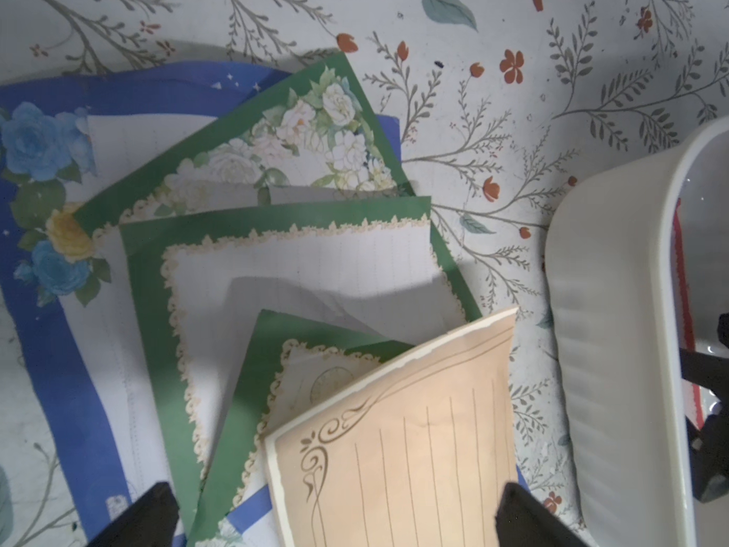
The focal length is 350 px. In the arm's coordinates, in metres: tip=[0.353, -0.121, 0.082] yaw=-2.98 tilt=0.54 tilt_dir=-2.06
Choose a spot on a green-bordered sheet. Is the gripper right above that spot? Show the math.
Green-bordered sheet: at (306, 358)
Spot straight below the gripper: (301, 442)
Offset right in the image ≈ 0.004 m
Offset up in the image ≈ 0.028 m
Image right, in the arm's axes = (cos(yaw), sin(yaw)) = (cos(-2.98), sin(-2.98)) = (-0.987, -0.161)
Image up, in the arm's axes = (-sin(yaw), cos(yaw)) = (0.161, -0.987)
Move = offset right × image right + offset up × image up = 0.004 × (-0.987, -0.161) + 0.028 × (0.161, -0.987) = (0.001, -0.028) m
Target = tip + move = (0.353, -0.121) + (0.001, -0.028) = (0.354, -0.149) m
Length of the move = √(0.001² + (-0.028)²) = 0.028 m
Lined up (within 0.02 m)? 0.028 ≥ 0.02, so no
